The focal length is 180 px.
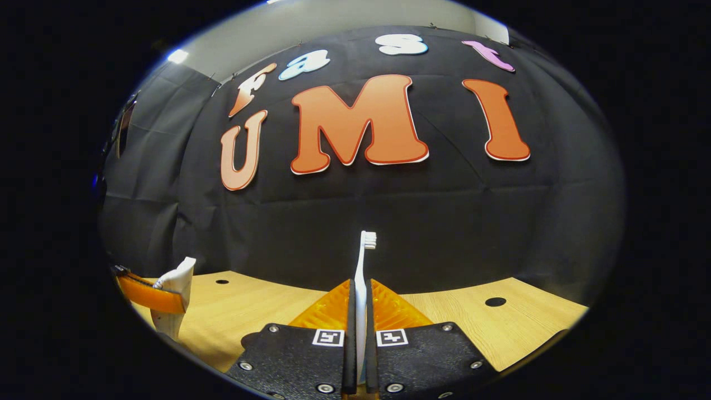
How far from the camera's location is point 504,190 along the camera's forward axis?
13.84 inches

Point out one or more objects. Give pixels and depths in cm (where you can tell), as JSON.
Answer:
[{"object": "toothbrush", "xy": [361, 284], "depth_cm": 12.7}, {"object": "toothpaste tube", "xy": [182, 276]}]

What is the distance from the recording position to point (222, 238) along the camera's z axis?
59.0 cm

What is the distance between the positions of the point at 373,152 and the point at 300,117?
0.27 metres

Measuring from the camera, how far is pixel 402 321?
0.238ft

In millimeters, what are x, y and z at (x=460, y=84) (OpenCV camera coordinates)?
(322, -413, 369)

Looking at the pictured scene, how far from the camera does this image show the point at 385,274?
0.43m

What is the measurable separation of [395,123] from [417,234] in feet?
1.05

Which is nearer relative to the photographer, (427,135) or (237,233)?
(427,135)

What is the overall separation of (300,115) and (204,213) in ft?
2.08

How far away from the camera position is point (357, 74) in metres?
0.45

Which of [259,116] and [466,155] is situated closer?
[466,155]

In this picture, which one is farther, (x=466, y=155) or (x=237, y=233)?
(x=237, y=233)

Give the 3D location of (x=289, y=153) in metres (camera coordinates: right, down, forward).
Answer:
(-0.198, -0.160, 0.496)

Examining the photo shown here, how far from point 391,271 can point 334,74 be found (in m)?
0.72

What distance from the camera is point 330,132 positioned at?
455mm

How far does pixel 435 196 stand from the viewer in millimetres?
397

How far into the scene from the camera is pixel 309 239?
48.0 centimetres
